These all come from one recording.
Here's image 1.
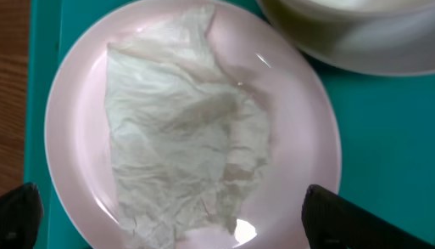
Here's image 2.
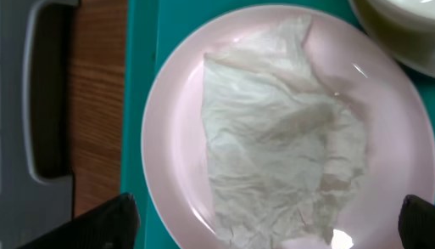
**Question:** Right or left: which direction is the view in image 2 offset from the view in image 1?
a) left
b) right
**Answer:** a

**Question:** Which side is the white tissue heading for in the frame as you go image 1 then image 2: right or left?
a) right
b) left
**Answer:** a

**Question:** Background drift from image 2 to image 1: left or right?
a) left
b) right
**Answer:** a

